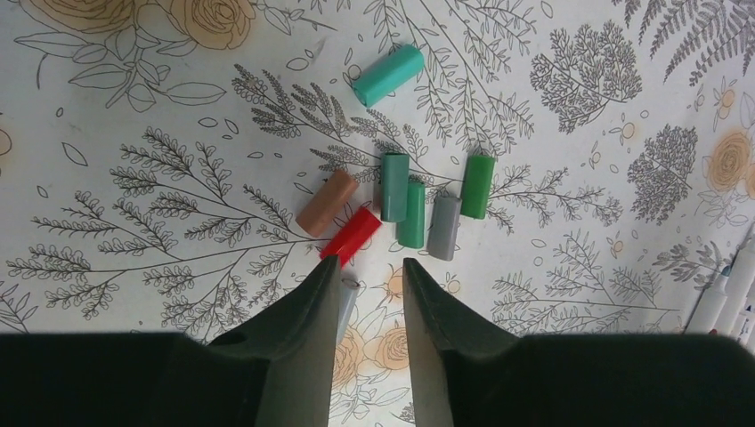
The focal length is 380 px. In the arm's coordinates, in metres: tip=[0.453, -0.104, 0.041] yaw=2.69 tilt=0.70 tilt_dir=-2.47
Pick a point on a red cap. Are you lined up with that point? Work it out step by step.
Red cap: pixel (362, 224)
Going straight down, the gripper lands at: (356, 247)
Error right in the image ~ 0.003 m
Error up in the image ~ 0.010 m
Image right, in the arm's axes = (cos(yaw), sin(yaw)) = (cos(2.69), sin(2.69)) = (-0.900, 0.436)
Image up, in the arm's axes = (-sin(yaw), cos(yaw)) = (-0.436, -0.900)
Move = error right * image right + error up * image up = 0.003 * (-0.900, 0.436) + 0.010 * (-0.436, -0.900) = (-0.007, -0.008) m
Goal = tip + move = (0.453, -0.104) + (-0.007, -0.008) = (0.446, -0.112) m
Length of the move = sqrt((-0.007)**2 + (-0.008)**2) = 0.011 m
Lined up (within 0.02 m)? 0.011 < 0.02, so yes
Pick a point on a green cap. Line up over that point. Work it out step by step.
Green cap: pixel (409, 229)
Going straight down, the gripper lands at: (356, 247)
Error right in the image ~ 0.026 m
Error up in the image ~ 0.006 m
Image right, in the arm's axes = (cos(yaw), sin(yaw)) = (cos(2.69), sin(2.69)) = (-0.900, 0.436)
Image up, in the arm's axes = (-sin(yaw), cos(yaw)) = (-0.436, -0.900)
Move = error right * image right + error up * image up = 0.026 * (-0.900, 0.436) + 0.006 * (-0.436, -0.900) = (-0.026, 0.006) m
Goal = tip + move = (0.453, -0.104) + (-0.026, 0.006) = (0.427, -0.098) m
Length of the move = sqrt((-0.026)**2 + 0.006**2) = 0.027 m
Lined up before the move (within 0.02 m)? 0.027 >= 0.02, so no
